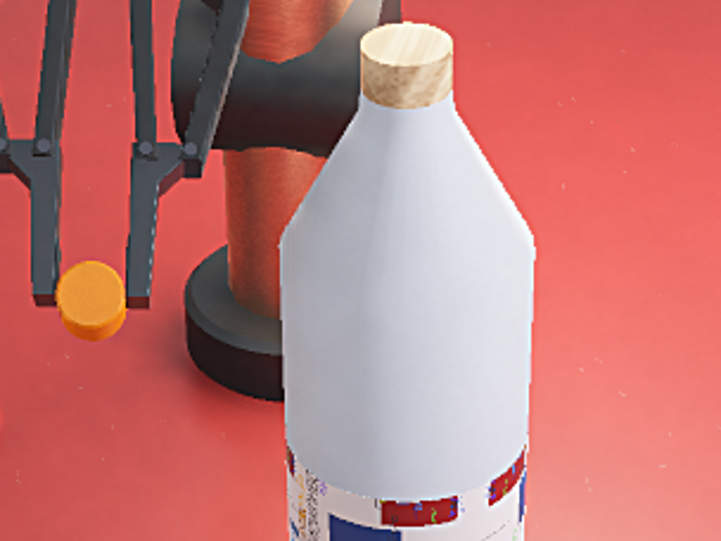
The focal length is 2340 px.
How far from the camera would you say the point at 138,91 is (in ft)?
2.57

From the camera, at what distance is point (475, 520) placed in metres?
0.83

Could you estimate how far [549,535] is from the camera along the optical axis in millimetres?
1043

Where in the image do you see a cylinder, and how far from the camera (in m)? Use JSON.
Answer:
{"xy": [91, 300], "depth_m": 0.770}

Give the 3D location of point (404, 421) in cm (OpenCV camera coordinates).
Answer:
(1.5, 5.1, 79.9)

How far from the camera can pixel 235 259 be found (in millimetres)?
1124

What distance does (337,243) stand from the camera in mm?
781

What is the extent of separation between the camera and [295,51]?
1039 mm

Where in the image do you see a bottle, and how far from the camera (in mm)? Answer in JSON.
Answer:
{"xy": [406, 444], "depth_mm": 804}

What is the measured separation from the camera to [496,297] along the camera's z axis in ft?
2.58

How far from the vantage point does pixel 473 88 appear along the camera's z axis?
1.39 meters
